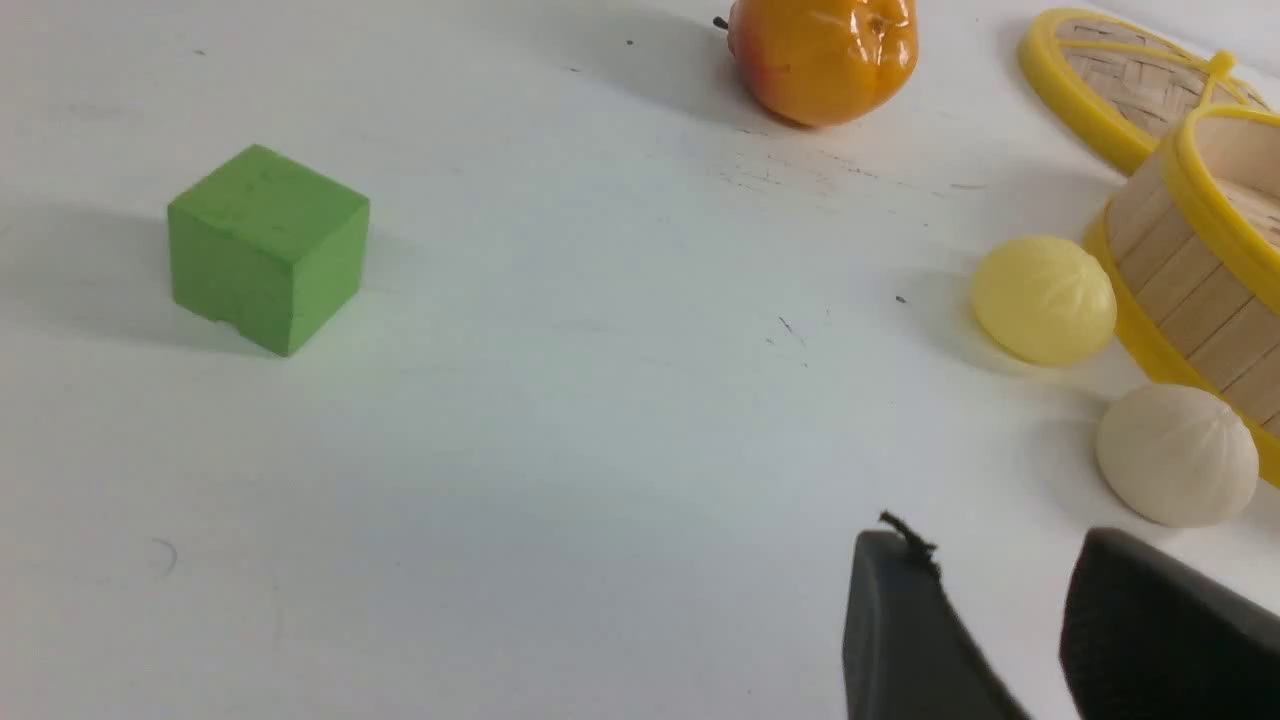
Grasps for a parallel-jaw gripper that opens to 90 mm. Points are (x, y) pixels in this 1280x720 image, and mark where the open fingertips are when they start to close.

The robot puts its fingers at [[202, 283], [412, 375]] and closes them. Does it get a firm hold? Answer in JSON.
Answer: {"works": false, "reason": "finger_hits_object"}

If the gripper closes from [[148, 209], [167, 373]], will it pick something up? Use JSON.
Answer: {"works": false, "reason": "slips"}

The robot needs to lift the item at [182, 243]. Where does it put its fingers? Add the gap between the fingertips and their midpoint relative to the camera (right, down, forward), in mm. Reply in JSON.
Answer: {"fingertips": [[152, 227], [384, 329]], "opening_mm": 68, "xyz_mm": [-103, -25, 248]}

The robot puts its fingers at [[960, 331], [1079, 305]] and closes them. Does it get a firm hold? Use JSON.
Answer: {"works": true}

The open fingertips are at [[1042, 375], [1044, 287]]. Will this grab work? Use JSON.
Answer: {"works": true}

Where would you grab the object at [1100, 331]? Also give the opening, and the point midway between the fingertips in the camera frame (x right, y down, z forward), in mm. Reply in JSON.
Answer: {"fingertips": [[964, 258], [1084, 387]], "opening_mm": 71, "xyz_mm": [148, -20, 356]}

